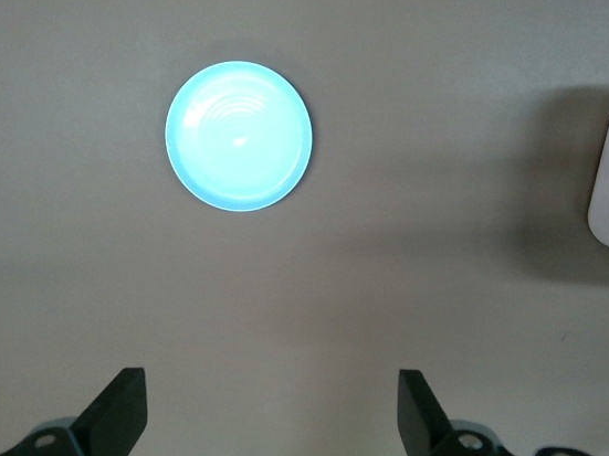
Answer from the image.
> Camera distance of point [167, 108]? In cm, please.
Roughly 54.9 centimeters.
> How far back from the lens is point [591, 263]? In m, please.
Somewhere near 0.581 meters.
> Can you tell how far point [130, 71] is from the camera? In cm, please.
The depth is 53.9 centimeters.
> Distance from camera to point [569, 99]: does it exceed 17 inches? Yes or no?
Yes
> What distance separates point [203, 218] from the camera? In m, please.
0.579 meters or so.
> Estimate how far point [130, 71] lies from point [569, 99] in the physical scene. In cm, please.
It comes to 55.2 centimeters.
